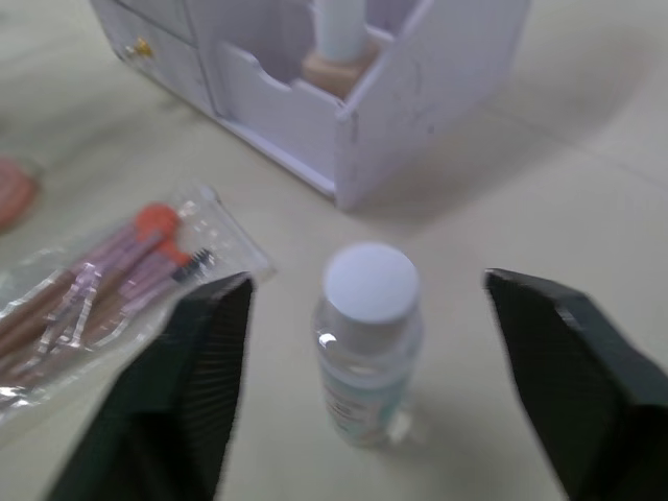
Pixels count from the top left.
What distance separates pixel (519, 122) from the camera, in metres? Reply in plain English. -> Measured from the camera, pixel (519, 122) is 0.31 m away.
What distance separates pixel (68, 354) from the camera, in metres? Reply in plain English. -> Measured from the camera, pixel (68, 354) is 0.20 m away.
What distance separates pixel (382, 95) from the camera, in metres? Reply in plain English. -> Measured from the camera, pixel (382, 95) is 0.21 m away.
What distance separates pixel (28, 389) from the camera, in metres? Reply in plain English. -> Measured from the camera, pixel (28, 389) is 0.19 m away.
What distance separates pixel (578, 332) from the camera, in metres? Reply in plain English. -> Measured from the camera, pixel (578, 332) is 0.07 m away.
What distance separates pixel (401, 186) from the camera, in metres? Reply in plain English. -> Measured from the camera, pixel (401, 186) is 0.27 m away.
